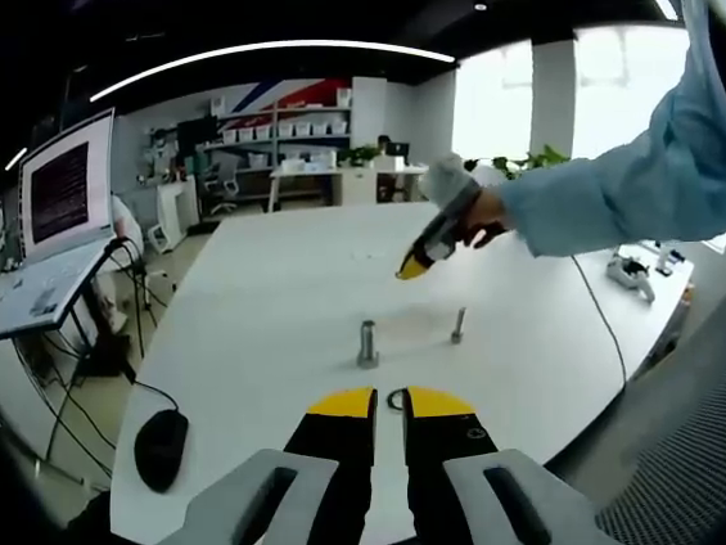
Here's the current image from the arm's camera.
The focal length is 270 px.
the surface at (201, 233) depth beyond the broad white round table at (278, 302) (m): 2.90
the surface at (357, 41) depth beyond the surface at (222, 400) (m): 2.74
the surface at (371, 184) depth beyond the surface at (564, 449) (m): 2.87
the surface at (419, 149) distance from lens (m): 5.10
range to the surface at (249, 163) (m): 4.64
Distance (the surface at (249, 163), the broad white round table at (278, 302)) (m): 5.08
distance from the surface at (201, 233) to the surface at (357, 41) (m): 3.68
